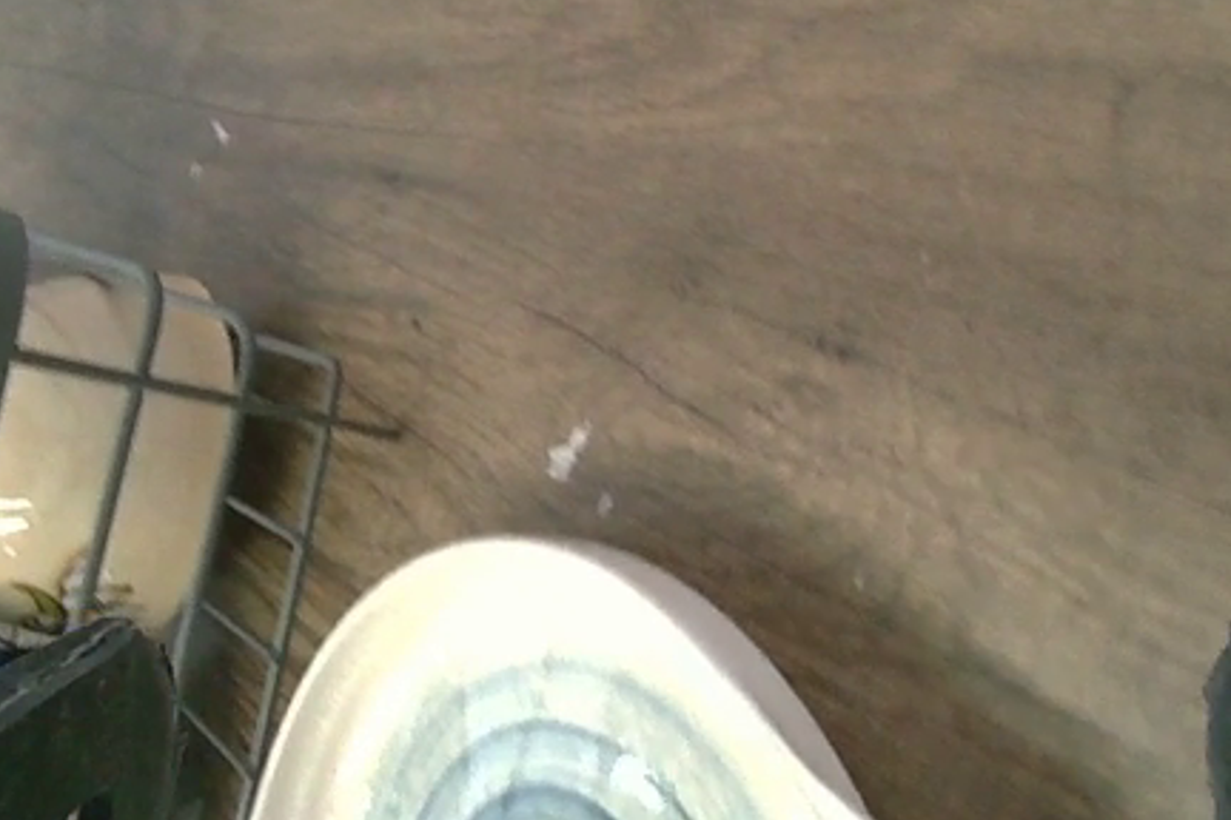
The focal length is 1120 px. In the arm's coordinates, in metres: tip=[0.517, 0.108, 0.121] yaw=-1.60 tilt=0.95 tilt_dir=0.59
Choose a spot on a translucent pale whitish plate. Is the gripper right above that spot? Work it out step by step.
Translucent pale whitish plate: at (542, 761)
Spot straight below the gripper: (1114, 660)
Error right in the picture ≈ -0.119 m
Error up in the picture ≈ -0.022 m
Picture right, in the arm's axes = (cos(yaw), sin(yaw)) = (cos(-1.60), sin(-1.60)) = (-0.029, -1.000)
Picture up, in the arm's axes = (-sin(yaw), cos(yaw)) = (1.000, -0.029)
Move = error right × picture right + error up × picture up = -0.119 × (-0.029, -1.000) + (-0.022) × (1.000, -0.029) = (-0.019, 0.120) m
Target = tip + move = (0.517, 0.108) + (-0.019, 0.120) = (0.498, 0.228) m
Length of the move = √((-0.019)² + 0.120²) = 0.121 m
Lined up (within 0.02 m)? 0.121 ≥ 0.02, so no
